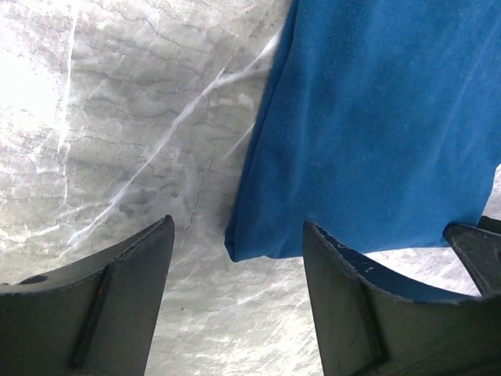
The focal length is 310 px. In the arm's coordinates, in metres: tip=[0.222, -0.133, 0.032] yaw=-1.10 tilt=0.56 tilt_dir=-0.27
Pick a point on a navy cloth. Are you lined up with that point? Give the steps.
Navy cloth: pixel (374, 146)
Going straight down, the gripper lands at: (222, 203)
Error right in the image ≈ 0.088 m
Error up in the image ≈ 0.026 m
Image right, in the arm's axes = (cos(yaw), sin(yaw)) = (cos(-1.10), sin(-1.10)) = (0.454, -0.891)
Image up, in the arm's axes = (-sin(yaw), cos(yaw)) = (0.891, 0.454)
Move = error right · image right + error up · image up = 0.088 · (0.454, -0.891) + 0.026 · (0.891, 0.454) = (0.063, -0.067) m
Target = tip + move = (0.222, -0.133) + (0.063, -0.067) = (0.285, -0.200) m
Length of the move = √(0.063² + (-0.067)²) = 0.092 m
Lined up (within 0.02 m)? 0.092 ≥ 0.02, so no
